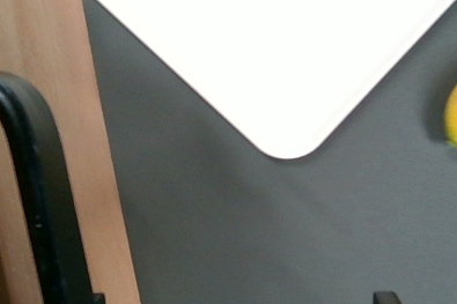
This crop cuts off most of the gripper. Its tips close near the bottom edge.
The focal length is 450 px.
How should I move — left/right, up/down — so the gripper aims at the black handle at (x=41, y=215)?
left: 4.4 centimeters / up: 4.3 centimeters

